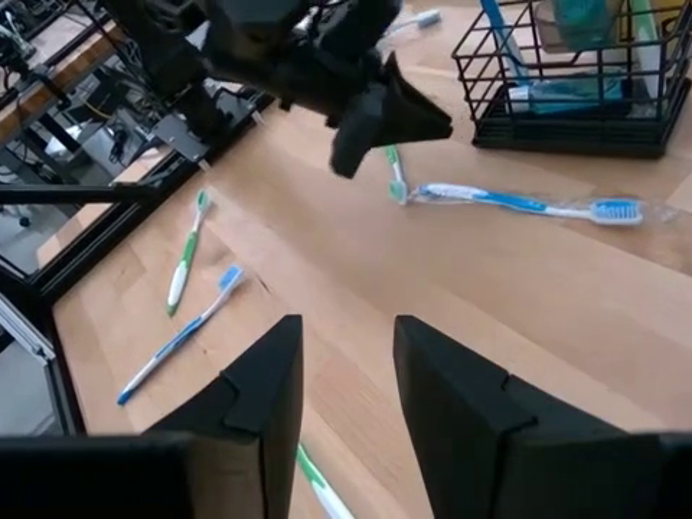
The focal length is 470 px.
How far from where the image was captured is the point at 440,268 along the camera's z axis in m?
0.399

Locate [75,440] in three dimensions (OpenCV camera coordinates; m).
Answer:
(-0.020, 0.014, 0.034)

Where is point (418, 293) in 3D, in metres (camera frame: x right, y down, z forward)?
(0.059, 0.028, 0.394)

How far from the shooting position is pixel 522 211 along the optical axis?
399mm

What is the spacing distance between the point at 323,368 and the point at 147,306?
264 millimetres

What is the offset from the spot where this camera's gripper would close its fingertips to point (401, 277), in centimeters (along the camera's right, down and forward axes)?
(4.5, -0.2, 30.0)

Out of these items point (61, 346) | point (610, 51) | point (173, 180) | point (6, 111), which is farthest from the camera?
point (6, 111)

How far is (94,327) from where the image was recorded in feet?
1.827

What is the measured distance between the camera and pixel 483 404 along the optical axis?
6.8cm

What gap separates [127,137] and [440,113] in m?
2.585

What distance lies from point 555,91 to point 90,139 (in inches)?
119.90

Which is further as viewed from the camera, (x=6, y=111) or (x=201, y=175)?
(x=6, y=111)

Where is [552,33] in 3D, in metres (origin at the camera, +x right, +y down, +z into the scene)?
(0.178, -0.195, 0.413)

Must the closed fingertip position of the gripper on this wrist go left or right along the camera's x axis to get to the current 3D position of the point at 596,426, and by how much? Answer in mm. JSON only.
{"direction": "right", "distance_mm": 30}

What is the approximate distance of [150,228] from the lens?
0.641 m

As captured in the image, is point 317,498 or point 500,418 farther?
point 317,498

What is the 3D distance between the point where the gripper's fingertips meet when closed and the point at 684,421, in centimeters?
25.5

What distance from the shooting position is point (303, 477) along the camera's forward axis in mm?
338

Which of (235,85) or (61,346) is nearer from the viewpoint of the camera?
(61,346)

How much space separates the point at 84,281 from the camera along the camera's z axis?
629mm

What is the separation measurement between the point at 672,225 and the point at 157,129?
2.284 ft

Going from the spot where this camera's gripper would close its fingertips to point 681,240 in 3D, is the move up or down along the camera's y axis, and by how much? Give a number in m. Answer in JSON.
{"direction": "up", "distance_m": 0.031}

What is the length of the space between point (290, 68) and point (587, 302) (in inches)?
10.75

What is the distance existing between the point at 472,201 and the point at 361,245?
108mm

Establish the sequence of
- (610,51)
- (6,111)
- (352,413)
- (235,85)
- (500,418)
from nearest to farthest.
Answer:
(500,418) → (352,413) → (610,51) → (235,85) → (6,111)

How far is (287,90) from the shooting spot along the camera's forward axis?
36.8cm

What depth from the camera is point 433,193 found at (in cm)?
45.0
